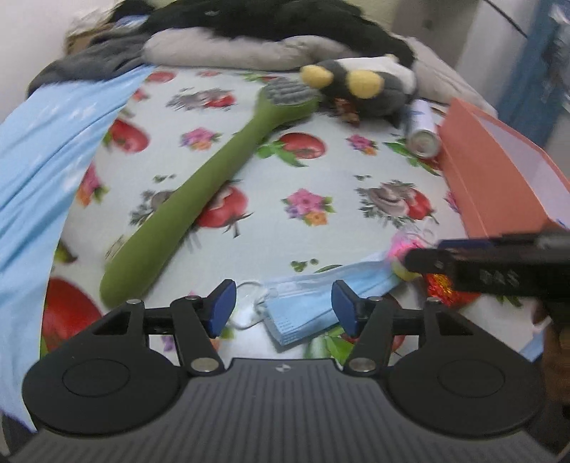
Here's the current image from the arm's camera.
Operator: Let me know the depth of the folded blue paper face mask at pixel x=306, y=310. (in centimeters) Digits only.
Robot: 19.6
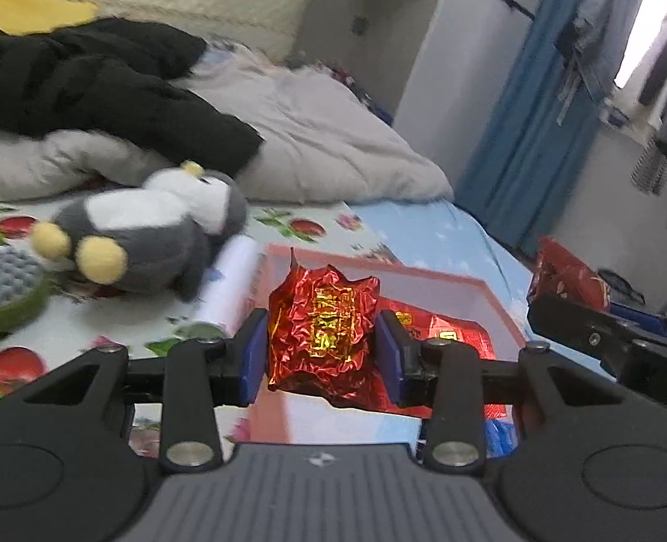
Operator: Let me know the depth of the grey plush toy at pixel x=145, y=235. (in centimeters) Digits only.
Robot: 47.3
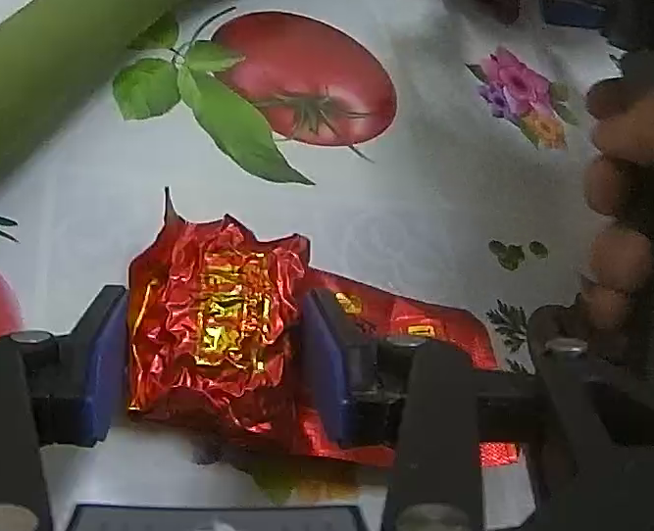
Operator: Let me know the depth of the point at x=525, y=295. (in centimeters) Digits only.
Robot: 23.8
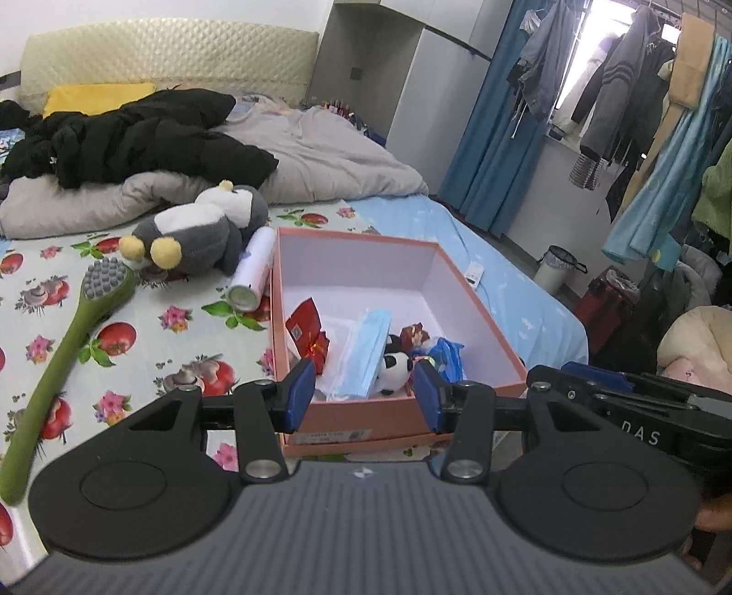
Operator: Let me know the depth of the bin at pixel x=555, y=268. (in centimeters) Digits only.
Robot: 199.8
